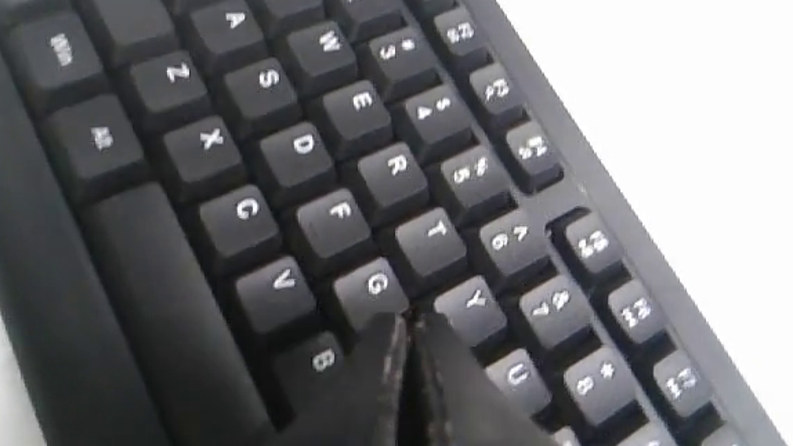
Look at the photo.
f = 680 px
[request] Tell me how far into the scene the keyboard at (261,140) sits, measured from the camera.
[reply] About 16.1 cm from the camera.
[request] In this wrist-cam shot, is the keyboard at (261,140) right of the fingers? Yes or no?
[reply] No
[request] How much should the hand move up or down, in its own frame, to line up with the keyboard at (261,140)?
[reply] 3.2 cm up in the tool frame.
